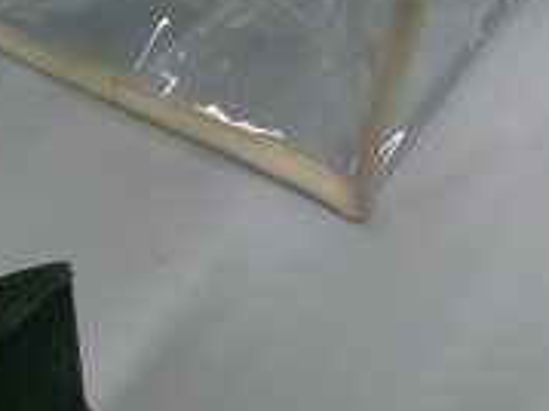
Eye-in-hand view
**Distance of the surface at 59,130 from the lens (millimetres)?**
267mm from the camera.

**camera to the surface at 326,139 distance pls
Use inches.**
Somewhere near 9.7in.

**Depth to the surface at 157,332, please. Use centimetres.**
21.3cm, roughly.

